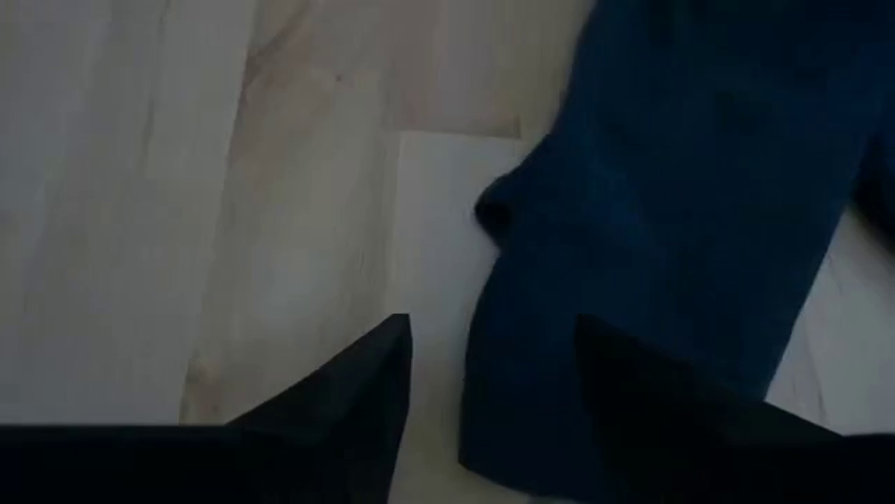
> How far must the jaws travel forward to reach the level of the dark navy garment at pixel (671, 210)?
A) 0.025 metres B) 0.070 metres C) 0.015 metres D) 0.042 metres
D)
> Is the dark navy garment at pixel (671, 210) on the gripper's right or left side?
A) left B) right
B)
